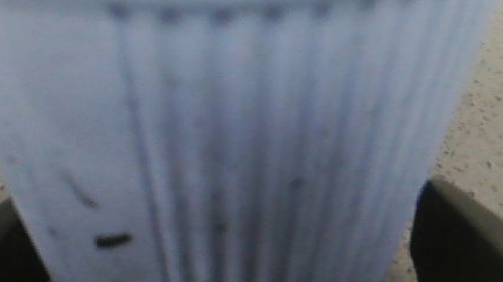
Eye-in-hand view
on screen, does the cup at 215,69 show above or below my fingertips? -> above
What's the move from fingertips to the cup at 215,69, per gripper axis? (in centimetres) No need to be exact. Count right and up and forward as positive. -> (0, 5, -5)
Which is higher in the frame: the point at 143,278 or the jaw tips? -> the jaw tips
